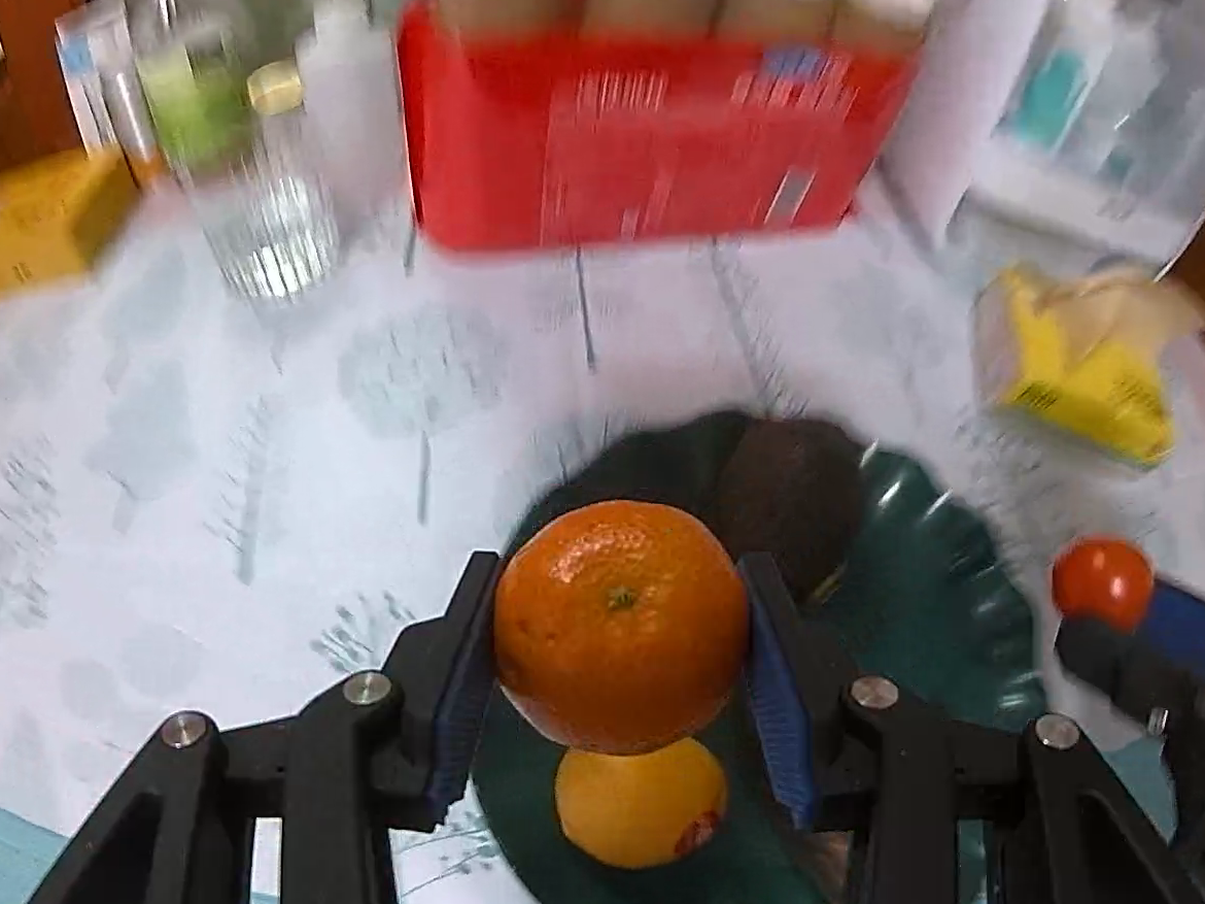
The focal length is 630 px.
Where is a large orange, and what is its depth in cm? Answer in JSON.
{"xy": [623, 603], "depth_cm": 9.3}
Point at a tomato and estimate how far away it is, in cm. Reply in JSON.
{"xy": [1104, 579], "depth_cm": 11.6}
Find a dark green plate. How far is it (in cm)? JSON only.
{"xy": [926, 607], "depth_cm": 24.7}
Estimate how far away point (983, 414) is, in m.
0.325
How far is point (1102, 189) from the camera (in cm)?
30.6
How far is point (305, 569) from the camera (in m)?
0.240
